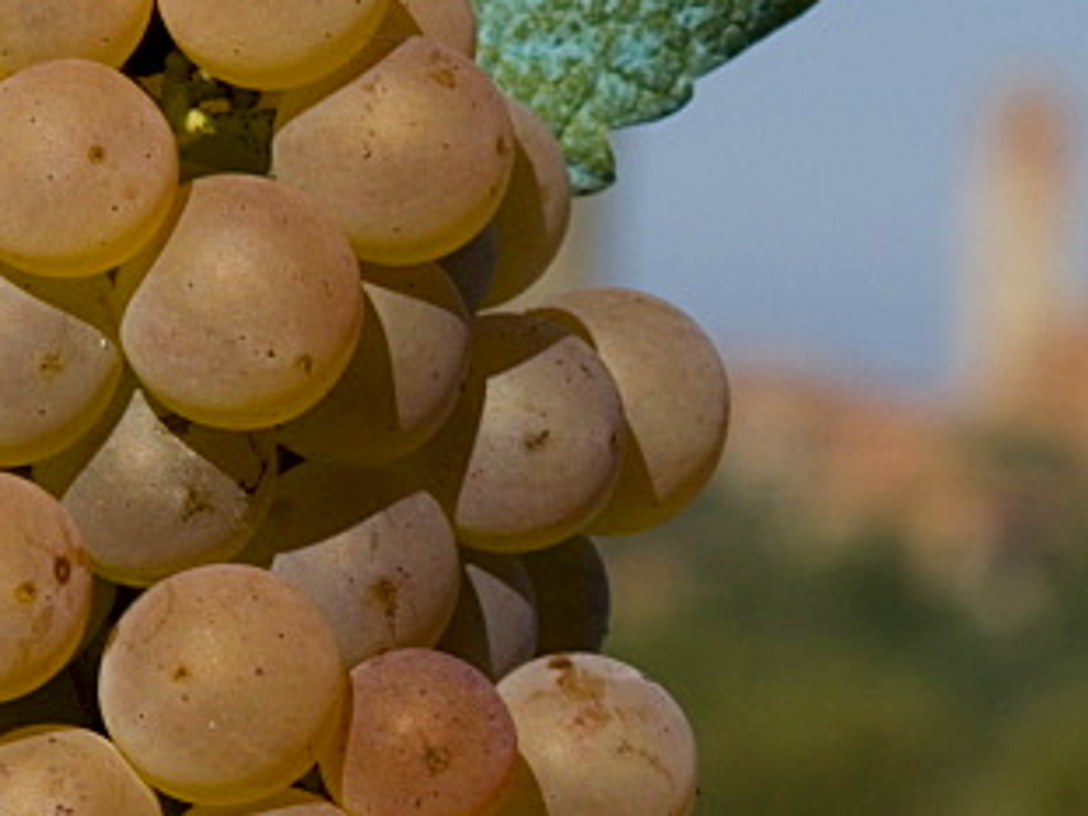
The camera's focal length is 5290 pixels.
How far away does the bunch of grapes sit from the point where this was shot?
38cm
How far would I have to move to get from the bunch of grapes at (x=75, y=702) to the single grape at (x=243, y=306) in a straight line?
4cm
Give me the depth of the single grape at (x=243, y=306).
36cm
